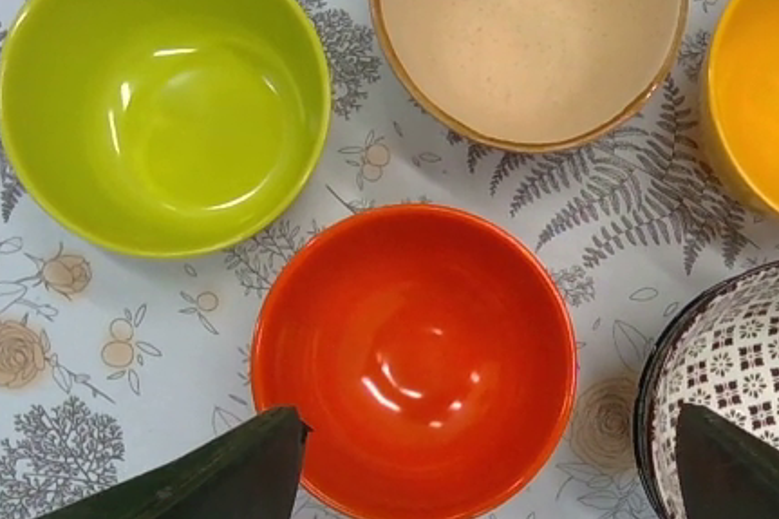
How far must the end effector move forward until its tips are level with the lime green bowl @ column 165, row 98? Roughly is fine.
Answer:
17 centimeters.
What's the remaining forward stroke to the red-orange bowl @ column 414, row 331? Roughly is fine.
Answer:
10 centimeters.
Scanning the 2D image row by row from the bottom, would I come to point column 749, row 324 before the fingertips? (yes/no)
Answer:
No.
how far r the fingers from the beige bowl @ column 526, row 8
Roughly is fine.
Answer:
21 centimeters.
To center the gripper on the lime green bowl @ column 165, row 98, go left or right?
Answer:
Left.
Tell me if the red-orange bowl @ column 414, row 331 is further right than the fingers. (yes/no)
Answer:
No.
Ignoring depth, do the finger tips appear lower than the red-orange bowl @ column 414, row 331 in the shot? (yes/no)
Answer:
Yes.
